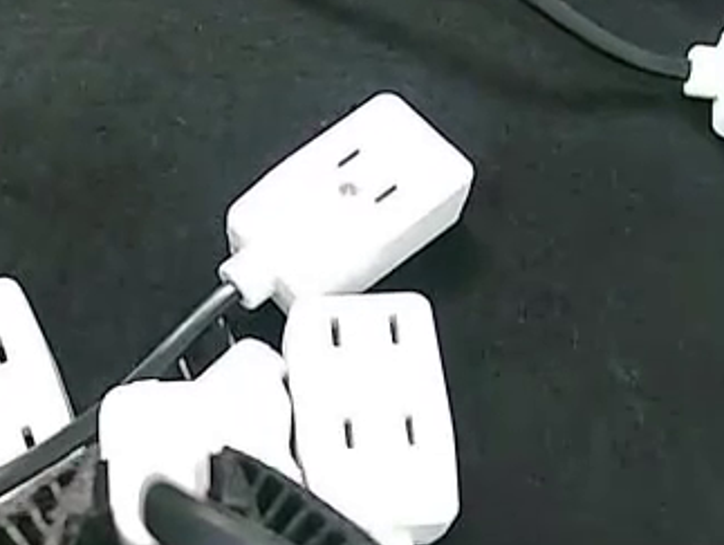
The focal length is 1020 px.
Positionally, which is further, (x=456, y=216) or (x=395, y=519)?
(x=456, y=216)

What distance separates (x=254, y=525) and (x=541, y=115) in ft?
0.548

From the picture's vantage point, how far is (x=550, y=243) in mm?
236

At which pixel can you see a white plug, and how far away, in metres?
(166, 449), 0.123 metres

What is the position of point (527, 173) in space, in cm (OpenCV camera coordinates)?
(3.8, -2.2, 24.4)

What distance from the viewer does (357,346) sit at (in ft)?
0.674

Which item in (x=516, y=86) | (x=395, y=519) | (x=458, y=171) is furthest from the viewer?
(x=516, y=86)

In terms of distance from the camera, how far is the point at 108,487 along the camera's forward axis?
121 mm

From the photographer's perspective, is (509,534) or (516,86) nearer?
(509,534)

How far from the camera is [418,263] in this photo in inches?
9.15

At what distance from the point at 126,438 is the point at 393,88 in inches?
5.90

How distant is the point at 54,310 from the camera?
223mm

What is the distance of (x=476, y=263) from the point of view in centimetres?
23.3

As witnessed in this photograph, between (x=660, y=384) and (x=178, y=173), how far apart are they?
0.384 feet

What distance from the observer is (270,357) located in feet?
0.670

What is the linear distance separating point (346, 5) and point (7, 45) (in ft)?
0.284

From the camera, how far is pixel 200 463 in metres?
0.125

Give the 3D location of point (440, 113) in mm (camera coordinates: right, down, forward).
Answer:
(18, -38, 251)
